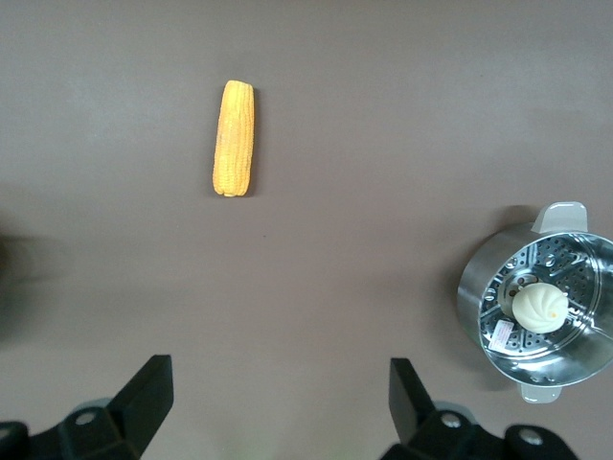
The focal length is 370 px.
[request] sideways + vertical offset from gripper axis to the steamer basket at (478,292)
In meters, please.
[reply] The alignment correction needed for the steamer basket at (478,292) in the end effector's frame is 0.257 m to the right and 0.070 m down.
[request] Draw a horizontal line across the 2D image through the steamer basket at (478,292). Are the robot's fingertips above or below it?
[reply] The robot's fingertips appear below the steamer basket at (478,292) in the 2D image.
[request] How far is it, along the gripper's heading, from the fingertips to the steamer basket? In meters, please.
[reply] Something like 0.357 m.
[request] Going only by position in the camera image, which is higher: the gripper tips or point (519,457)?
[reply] In the camera image, the gripper tips appear higher than point (519,457).
